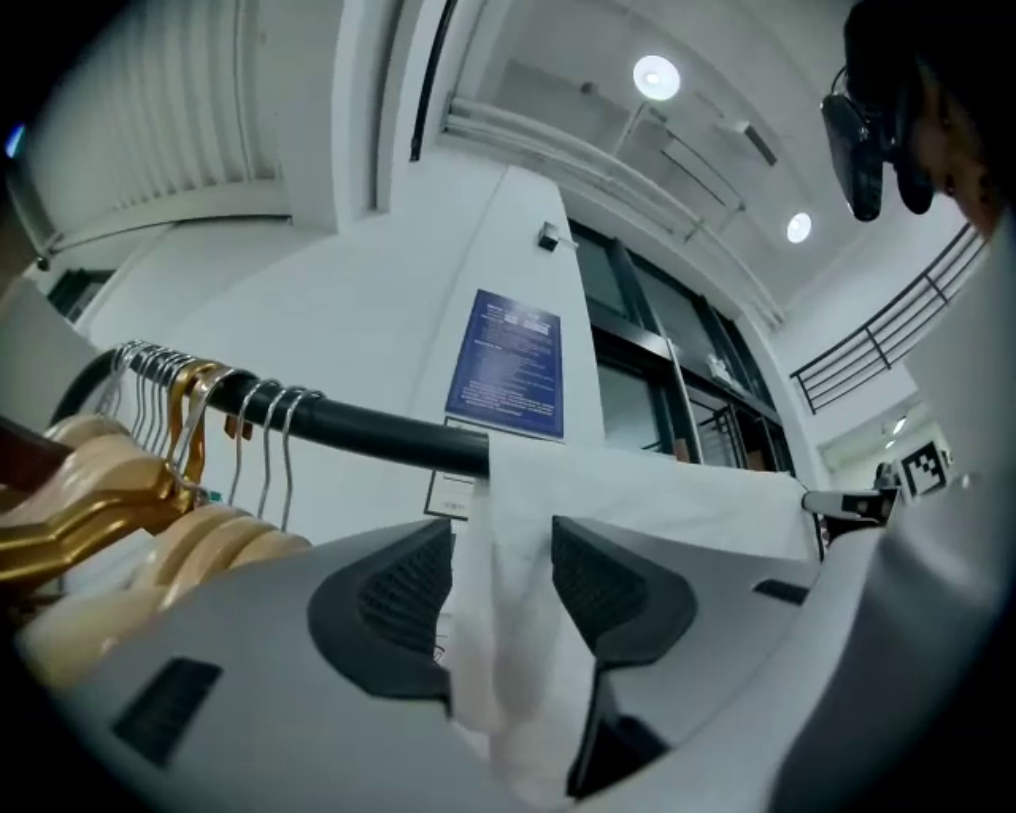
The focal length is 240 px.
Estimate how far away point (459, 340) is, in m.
0.625
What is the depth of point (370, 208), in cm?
82.7
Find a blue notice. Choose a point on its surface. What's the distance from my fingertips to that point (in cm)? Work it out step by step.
Where the fingertips would meet: at (521, 512), depth ≈ 11.0 cm
Blue notice: at (508, 366), depth ≈ 63.4 cm
Ahead = object depth - fingertip depth = 63.4 - 11.0 = 52.4 cm
Right of the fingertips ≈ 0.1 cm
Down from the fingertips ≈ -14.9 cm
Total distance = √(ahead² + right² + down²) = √(52.4² + 0.1² + (-14.9)²) = 54.5 cm
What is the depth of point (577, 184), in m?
2.085
